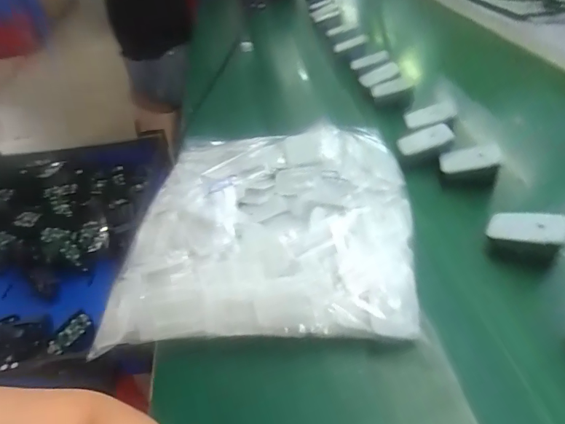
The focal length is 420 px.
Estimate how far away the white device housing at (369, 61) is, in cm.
78.2
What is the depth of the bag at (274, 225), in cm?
45.9
